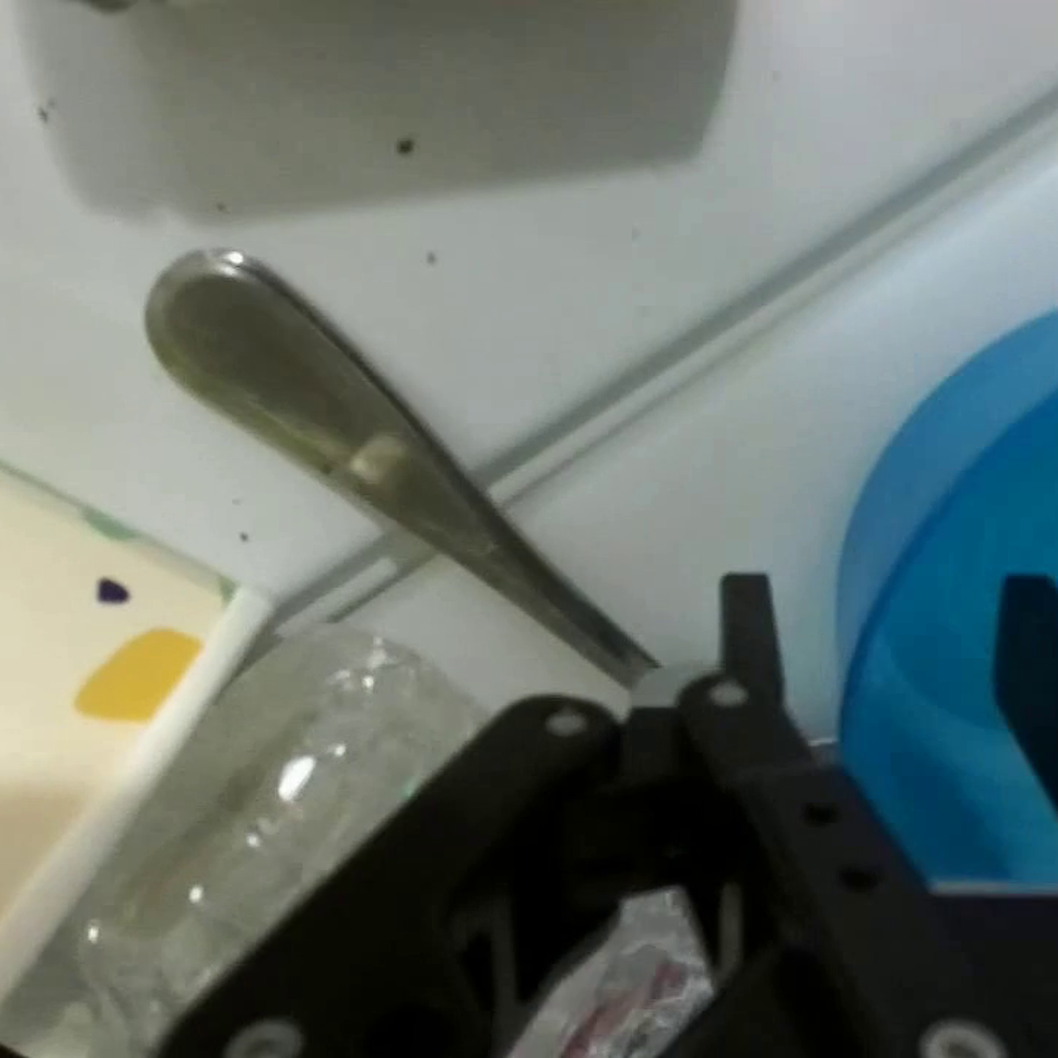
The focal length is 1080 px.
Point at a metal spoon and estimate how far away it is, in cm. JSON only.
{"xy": [250, 350], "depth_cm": 17.3}
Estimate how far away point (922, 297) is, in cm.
18.5
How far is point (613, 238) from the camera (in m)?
0.173
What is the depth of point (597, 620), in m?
0.203
